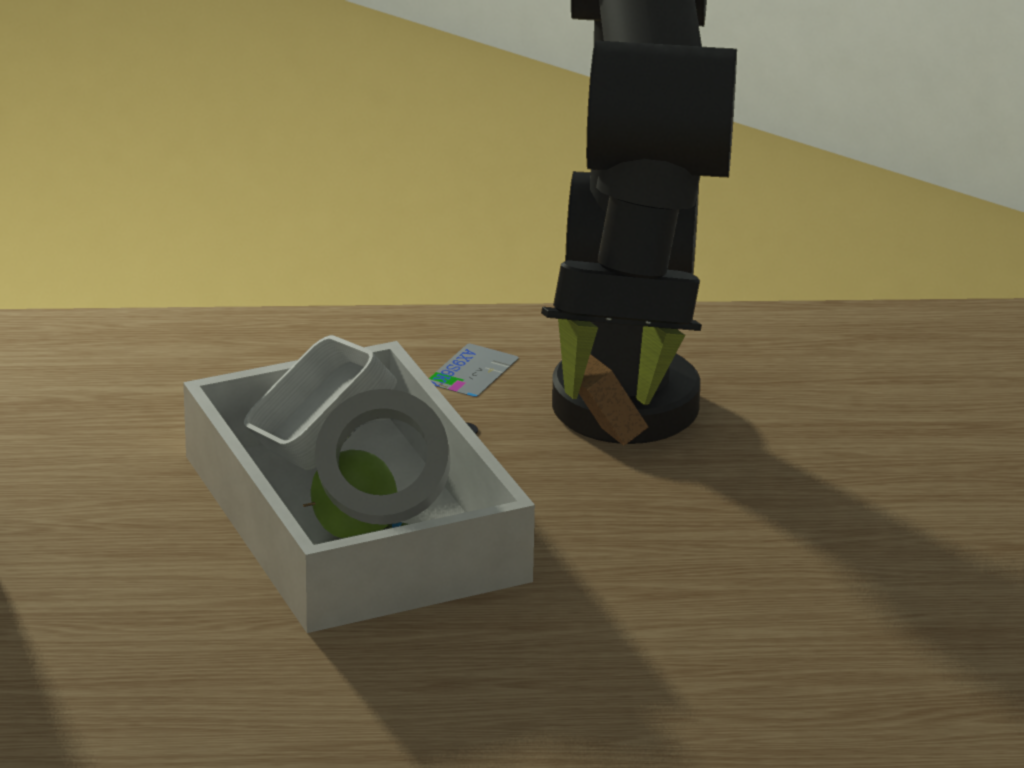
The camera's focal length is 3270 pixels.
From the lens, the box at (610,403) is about 8 feet away.
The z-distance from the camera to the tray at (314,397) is 9 feet.
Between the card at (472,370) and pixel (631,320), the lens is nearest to pixel (631,320).
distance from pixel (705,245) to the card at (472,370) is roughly 7 feet
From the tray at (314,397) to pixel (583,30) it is 9 feet.
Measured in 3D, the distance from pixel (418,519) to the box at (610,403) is 1 foot.
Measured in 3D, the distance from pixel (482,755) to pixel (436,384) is 2 feet.
